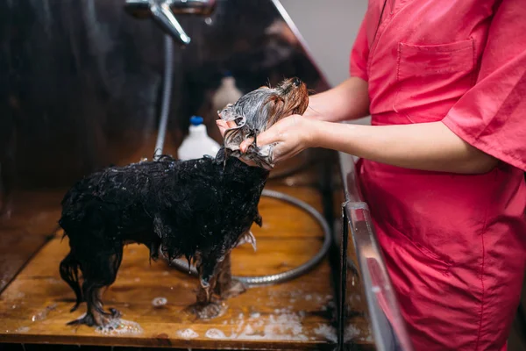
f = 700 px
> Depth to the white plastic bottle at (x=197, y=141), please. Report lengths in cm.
118.9 centimetres
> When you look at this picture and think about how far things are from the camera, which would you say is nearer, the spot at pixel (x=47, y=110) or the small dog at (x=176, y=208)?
The small dog at (x=176, y=208)
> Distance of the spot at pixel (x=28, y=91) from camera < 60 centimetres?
No
